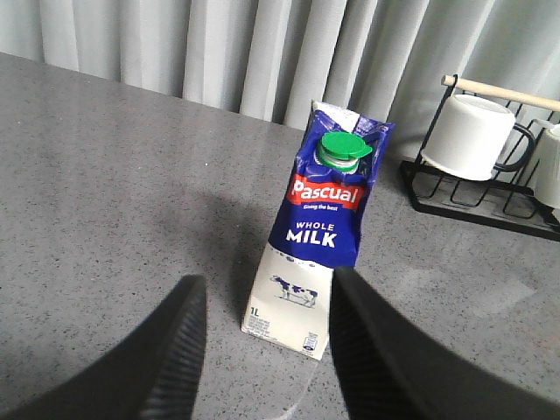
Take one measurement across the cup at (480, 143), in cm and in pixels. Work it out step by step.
Physical size ≈ 10.0 cm
Opposite edges: (464, 178), (499, 104)
Size in the image = sqrt((499 - 464)^2 + (178 - 104)^2) = 82 px
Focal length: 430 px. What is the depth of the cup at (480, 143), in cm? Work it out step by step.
Depth = focal length * physical size / size in the image = 430 * 10.0 / 82 = 52.4 cm
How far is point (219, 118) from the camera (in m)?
0.72
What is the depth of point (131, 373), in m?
0.07
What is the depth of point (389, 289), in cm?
46.7
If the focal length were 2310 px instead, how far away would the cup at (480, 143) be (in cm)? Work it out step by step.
Depth = focal length * physical size / size in the image = 2310 * 10.0 / 82 = 281.7 cm
